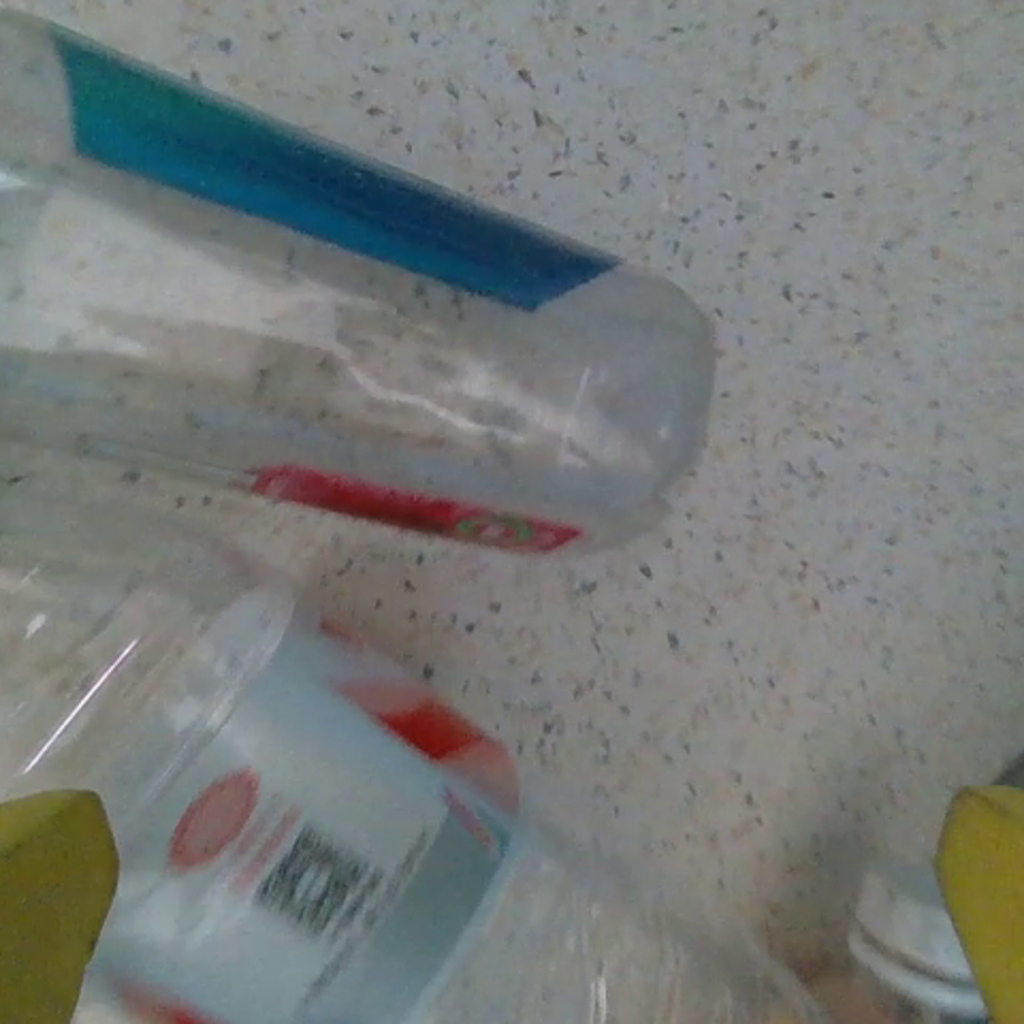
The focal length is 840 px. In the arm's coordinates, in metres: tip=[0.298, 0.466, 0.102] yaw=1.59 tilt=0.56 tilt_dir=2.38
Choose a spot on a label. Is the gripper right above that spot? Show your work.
Label: pixel (410, 510)
Going straight down, the gripper lands at: (433, 743)
Error right in the image ≈ 0.000 m
Error up in the image ≈ 0.034 m
Image right, in the arm's axes = (cos(yaw), sin(yaw)) = (cos(1.59), sin(1.59)) = (-0.019, 1.000)
Image up, in the arm's axes = (-sin(yaw), cos(yaw)) = (-1.000, -0.019)
Move = error right * image right + error up * image up = 0.000 * (-0.019, 1.000) + 0.034 * (-1.000, -0.019) = (-0.034, -0.001) m
Goal = tip + move = (0.298, 0.466) + (-0.034, -0.001) = (0.264, 0.465) m
Distance to move = sqrt((-0.034)^2 + (-0.001)^2) = 0.034 m
Lined up (within 0.02 m)? 0.034 >= 0.02, so no
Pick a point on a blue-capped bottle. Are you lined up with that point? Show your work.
Blue-capped bottle: pixel (88, 254)
Going straight down, the gripper lands at: (433, 743)
Error right in the image ≈ -0.044 m
Error up in the image ≈ 0.068 m
Image right, in the arm's axes = (cos(yaw), sin(yaw)) = (cos(1.59), sin(1.59)) = (-0.019, 1.000)
Image up, in the arm's axes = (-sin(yaw), cos(yaw)) = (-1.000, -0.019)
Move = error right * image right + error up * image up = -0.044 * (-0.019, 1.000) + 0.068 * (-1.000, -0.019) = (-0.067, -0.045) m
Goal = tip + move = (0.298, 0.466) + (-0.067, -0.045) = (0.231, 0.421) m
Distance to move = sqrt((-0.067)^2 + (-0.045)^2) = 0.081 m
Lined up (within 0.02 m)? 0.081 >= 0.02, so no
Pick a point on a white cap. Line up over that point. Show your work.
White cap: pixel (903, 939)
Going straight down, the gripper lands at: (433, 743)
Error right in the image ≈ 0.109 m
Error up in the image ≈ -0.063 m
Image right, in the arm's axes = (cos(yaw), sin(yaw)) = (cos(1.59), sin(1.59)) = (-0.019, 1.000)
Image up, in the arm's axes = (-sin(yaw), cos(yaw)) = (-1.000, -0.019)
Move = error right * image right + error up * image up = 0.109 * (-0.019, 1.000) + (-0.063) * (-1.000, -0.019) = (0.061, 0.110) m
Goal = tip + move = (0.298, 0.466) + (0.061, 0.110) = (0.359, 0.576) m
Distance to move = sqrt(0.061^2 + 0.110^2) = 0.126 m
Lined up to begin with (within 0.02 m)? 0.126 >= 0.02, so no
